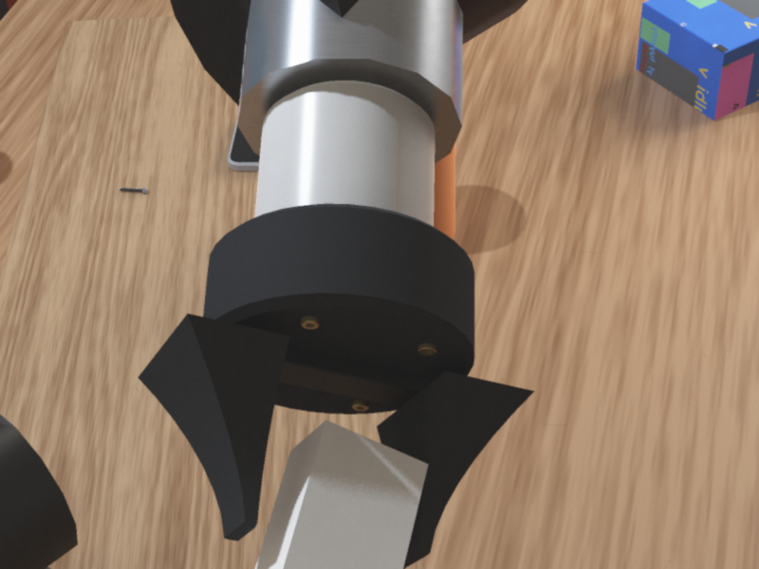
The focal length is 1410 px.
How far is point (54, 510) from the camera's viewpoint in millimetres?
672

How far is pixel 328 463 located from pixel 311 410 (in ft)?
0.194

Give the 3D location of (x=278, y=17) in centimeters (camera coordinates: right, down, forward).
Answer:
(-3.0, -7.9, 41.5)

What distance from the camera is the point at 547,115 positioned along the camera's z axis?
115.0cm

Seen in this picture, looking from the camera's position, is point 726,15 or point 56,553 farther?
point 726,15

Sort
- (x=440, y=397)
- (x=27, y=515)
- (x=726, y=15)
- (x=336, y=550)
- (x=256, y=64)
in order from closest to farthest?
1. (x=336, y=550)
2. (x=440, y=397)
3. (x=256, y=64)
4. (x=27, y=515)
5. (x=726, y=15)

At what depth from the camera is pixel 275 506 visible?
378 mm

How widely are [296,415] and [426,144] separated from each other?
51.6cm

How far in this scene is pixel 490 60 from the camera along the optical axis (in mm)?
1214

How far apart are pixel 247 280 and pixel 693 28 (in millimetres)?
826

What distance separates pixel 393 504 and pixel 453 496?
0.495 meters

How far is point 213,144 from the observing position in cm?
113.4

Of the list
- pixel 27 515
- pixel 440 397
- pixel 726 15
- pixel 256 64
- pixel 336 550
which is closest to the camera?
pixel 336 550

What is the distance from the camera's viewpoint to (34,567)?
2.226 ft

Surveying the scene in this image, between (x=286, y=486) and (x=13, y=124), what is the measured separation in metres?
0.856

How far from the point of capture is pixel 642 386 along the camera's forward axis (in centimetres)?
91.8

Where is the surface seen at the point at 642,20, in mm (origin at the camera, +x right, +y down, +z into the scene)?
(217, -217, 1161)

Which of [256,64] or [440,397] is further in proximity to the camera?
[256,64]

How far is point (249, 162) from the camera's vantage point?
1.100 m

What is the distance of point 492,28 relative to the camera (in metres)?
1.252

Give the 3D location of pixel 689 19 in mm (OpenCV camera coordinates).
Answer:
(248, -212, 1130)

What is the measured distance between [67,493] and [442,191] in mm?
329
